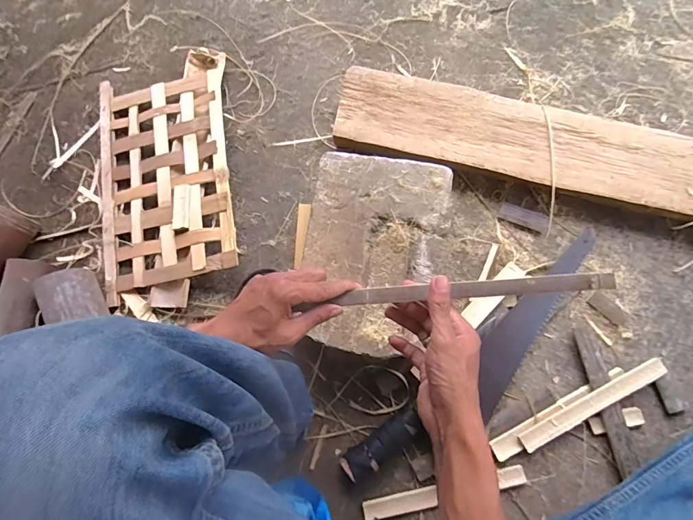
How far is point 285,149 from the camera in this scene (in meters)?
0.71

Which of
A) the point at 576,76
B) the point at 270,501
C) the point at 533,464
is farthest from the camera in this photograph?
the point at 576,76

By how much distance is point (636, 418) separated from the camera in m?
0.58

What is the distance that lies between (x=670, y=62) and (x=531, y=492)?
2.472 feet

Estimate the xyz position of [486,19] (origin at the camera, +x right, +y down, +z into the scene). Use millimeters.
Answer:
(258, -445, 753)

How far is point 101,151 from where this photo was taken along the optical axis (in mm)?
706

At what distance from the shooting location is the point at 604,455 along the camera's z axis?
1.906 feet

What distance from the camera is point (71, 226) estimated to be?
0.69 m

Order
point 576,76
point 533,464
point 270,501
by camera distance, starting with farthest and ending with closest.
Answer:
point 576,76, point 533,464, point 270,501

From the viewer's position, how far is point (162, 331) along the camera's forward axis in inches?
9.73

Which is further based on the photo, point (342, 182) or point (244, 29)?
point (244, 29)

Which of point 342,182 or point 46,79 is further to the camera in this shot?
point 46,79

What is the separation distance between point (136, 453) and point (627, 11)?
0.98 m

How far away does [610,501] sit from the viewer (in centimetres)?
44.7

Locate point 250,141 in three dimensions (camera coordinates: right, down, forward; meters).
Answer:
(-0.170, -0.208, 0.716)

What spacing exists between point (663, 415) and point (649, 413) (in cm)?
1.7

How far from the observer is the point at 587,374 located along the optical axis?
593mm

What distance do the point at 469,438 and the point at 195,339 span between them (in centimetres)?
23.4

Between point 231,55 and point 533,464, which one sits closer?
point 533,464

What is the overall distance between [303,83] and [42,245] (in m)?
0.53

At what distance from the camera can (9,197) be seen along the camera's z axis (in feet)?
2.27

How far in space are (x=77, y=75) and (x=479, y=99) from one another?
2.379ft

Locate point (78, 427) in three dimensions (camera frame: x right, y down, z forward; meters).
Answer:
(-0.100, 0.062, 0.151)
